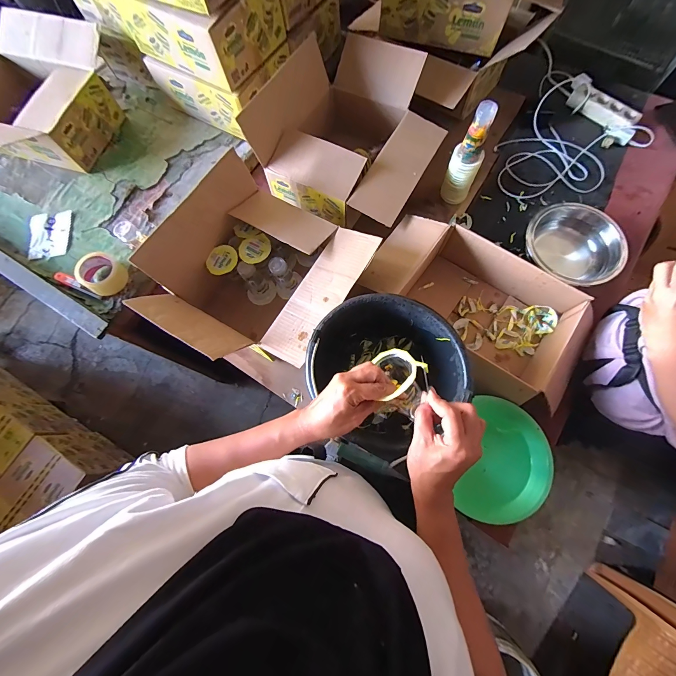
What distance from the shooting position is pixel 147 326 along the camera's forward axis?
830 mm

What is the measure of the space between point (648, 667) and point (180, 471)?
1366 millimetres

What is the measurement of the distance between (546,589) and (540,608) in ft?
0.22

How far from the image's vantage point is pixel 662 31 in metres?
1.02

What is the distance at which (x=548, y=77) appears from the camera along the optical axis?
981mm

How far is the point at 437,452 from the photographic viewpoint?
13.73 inches

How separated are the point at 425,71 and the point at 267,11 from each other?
1.333 ft

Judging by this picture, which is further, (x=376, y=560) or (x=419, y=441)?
(x=419, y=441)

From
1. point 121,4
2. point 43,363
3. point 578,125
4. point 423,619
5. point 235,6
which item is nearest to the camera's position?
point 423,619

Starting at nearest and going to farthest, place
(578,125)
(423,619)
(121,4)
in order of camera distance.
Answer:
(423,619) < (121,4) < (578,125)

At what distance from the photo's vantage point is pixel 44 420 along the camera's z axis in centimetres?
111.9

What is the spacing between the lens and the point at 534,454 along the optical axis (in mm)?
620

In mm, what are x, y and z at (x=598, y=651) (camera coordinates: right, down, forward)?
(901, 1085, 1071)

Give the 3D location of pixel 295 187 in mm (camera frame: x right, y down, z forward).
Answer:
(-108, -381, 783)

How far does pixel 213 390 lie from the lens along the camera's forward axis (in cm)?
142.8

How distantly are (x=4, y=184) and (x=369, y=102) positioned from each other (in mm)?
1066

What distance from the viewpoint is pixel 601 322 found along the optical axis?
0.68 m

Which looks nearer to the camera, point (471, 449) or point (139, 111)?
point (471, 449)

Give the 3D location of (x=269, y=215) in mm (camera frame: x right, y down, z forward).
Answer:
(-164, -295, 745)

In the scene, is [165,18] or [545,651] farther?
[545,651]

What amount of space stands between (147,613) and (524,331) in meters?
0.82

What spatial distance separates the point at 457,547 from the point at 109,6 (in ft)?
4.65

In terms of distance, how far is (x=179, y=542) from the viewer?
20.8 cm
